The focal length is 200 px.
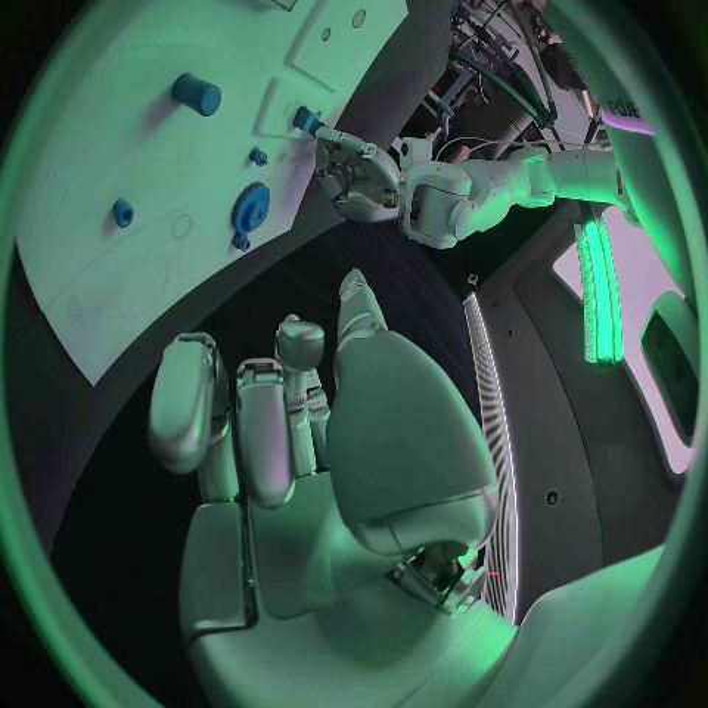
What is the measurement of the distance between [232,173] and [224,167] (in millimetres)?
14

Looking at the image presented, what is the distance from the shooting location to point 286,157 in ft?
0.693

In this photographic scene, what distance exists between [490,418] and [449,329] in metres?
0.749

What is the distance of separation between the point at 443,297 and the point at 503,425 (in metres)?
1.332

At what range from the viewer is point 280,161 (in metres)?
0.209

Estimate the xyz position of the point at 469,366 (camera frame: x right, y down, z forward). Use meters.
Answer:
(1.147, 0.094, 1.676)

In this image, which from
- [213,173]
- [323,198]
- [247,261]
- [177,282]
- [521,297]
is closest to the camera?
[213,173]

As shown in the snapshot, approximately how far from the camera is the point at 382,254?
155.7cm

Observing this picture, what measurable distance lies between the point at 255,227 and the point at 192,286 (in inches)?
4.20

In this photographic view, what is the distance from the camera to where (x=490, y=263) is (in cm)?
231.2

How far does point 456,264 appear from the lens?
238.9 cm

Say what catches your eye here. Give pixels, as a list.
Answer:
- board [134, 162]

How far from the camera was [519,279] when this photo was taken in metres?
1.830

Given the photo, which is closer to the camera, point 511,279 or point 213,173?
point 213,173

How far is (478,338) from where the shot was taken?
6.485ft

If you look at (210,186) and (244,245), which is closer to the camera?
(210,186)

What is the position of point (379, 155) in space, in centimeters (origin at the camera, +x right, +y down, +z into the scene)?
(4.0, -20.6, 20.7)

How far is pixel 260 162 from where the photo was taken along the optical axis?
16.4 centimetres
